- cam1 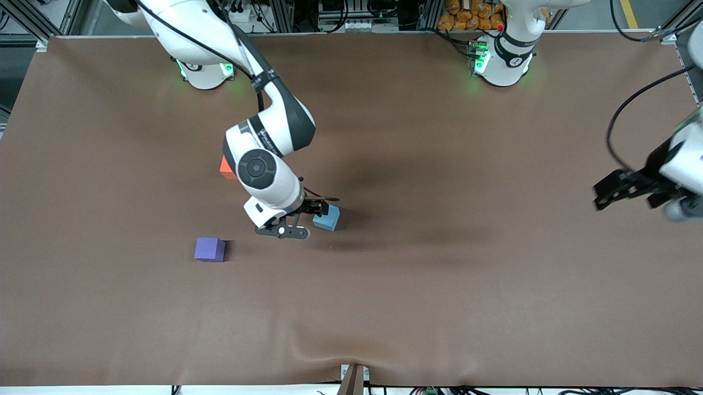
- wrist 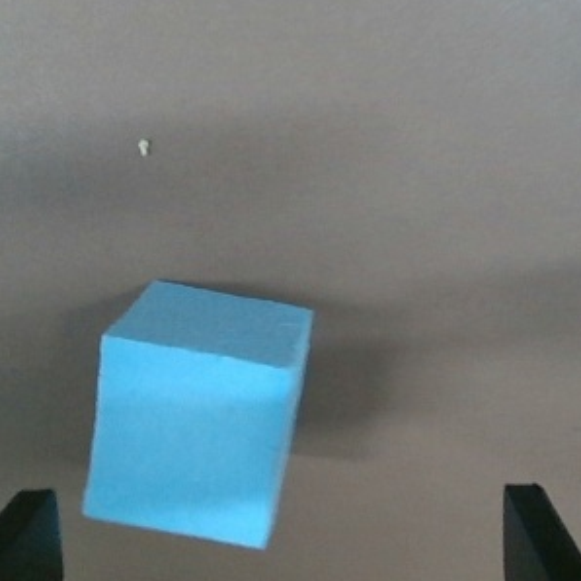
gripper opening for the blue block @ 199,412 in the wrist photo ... 6.0 cm
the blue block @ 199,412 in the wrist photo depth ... 22.4 cm
